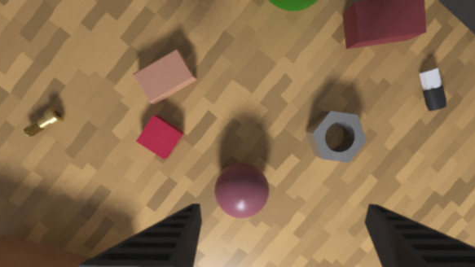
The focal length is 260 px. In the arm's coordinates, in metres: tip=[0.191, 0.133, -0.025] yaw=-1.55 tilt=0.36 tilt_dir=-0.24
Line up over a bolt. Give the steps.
Bolt: pixel (44, 122)
Going straight down, the gripper lands at: (266, 182)
Gap right in the image ≈ -0.168 m
Gap up in the image ≈ 0.047 m
Image right, in the arm's axes = (cos(yaw), sin(yaw)) = (cos(-1.55), sin(-1.55)) = (0.021, -1.000)
Image up, in the arm's axes = (-sin(yaw), cos(yaw)) = (1.000, 0.021)
Move = gap right × image right + gap up × image up = -0.168 × (0.021, -1.000) + 0.047 × (1.000, 0.021) = (0.043, 0.169) m
New position = tip + move = (0.191, 0.133) + (0.043, 0.169) = (0.234, 0.302) m
Distance to move = √(0.043² + 0.169²) = 0.174 m
Lined up already (within 0.02 m)? 0.174 ≥ 0.02, so no
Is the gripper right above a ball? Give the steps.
Ball: pixel (241, 190)
Going straight down, the gripper lands at: (266, 182)
Gap right in the image ≈ -0.019 m
Gap up in the image ≈ -0.002 m
Image right, in the arm's axes = (cos(yaw), sin(yaw)) = (cos(-1.55), sin(-1.55)) = (0.021, -1.000)
Image up, in the arm's axes = (-sin(yaw), cos(yaw)) = (1.000, 0.021)
Move = gap right × image right + gap up × image up = -0.019 × (0.021, -1.000) + (-0.002) × (1.000, 0.021) = (-0.002, 0.019) m
New position = tip + move = (0.191, 0.133) + (-0.002, 0.019) = (0.189, 0.152) m
Distance to move = √((-0.002)² + 0.019²) = 0.019 m
Lined up (within 0.02 m)? 0.019 < 0.02, so yes
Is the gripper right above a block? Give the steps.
Block: pixel (160, 137)
Going straight down, the gripper lands at: (266, 182)
Gap right in the image ≈ -0.081 m
Gap up in the image ≈ 0.035 m
Image right, in the arm's axes = (cos(yaw), sin(yaw)) = (cos(-1.55), sin(-1.55)) = (0.021, -1.000)
Image up, in the arm's axes = (-sin(yaw), cos(yaw)) = (1.000, 0.021)
Move = gap right × image right + gap up × image up = -0.081 × (0.021, -1.000) + 0.035 × (1.000, 0.021) = (0.033, 0.082) m
New position = tip + move = (0.191, 0.133) + (0.033, 0.082) = (0.224, 0.215) m
Distance to move = √(0.033² + 0.082²) = 0.088 m
Lined up (within 0.02 m)? 0.088 ≥ 0.02, so no
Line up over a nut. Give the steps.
Nut: pixel (348, 141)
Going straight down, the gripper lands at: (266, 182)
Gap right in the image ≈ 0.072 m
Gap up in the image ≈ 0.030 m
Image right, in the arm's axes = (cos(yaw), sin(yaw)) = (cos(-1.55), sin(-1.55)) = (0.021, -1.000)
Image up, in the arm's axes = (-sin(yaw), cos(yaw)) = (1.000, 0.021)
Move = gap right × image right + gap up × image up = 0.072 × (0.021, -1.000) + 0.030 × (1.000, 0.021) = (0.032, -0.071) m
New position = tip + move = (0.191, 0.133) + (0.032, -0.071) = (0.223, 0.062) m
Distance to move = √(0.032² + (-0.071)²) = 0.078 m
Lined up already (within 0.02 m)? 0.078 ≥ 0.02, so no
